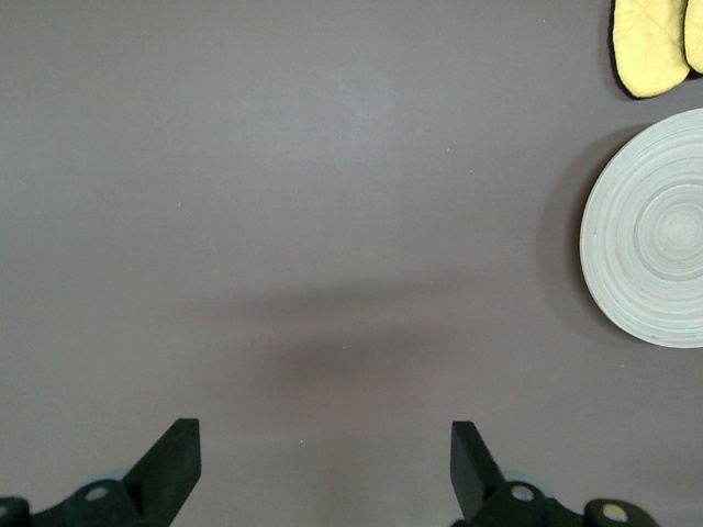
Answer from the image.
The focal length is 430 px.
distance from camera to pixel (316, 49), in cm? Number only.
50.6

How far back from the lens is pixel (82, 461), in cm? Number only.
59.2

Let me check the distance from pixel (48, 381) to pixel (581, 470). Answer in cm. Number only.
75.8

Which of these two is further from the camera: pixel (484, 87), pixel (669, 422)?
pixel (669, 422)

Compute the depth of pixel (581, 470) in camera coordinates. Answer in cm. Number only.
61.4

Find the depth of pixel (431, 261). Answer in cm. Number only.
55.5

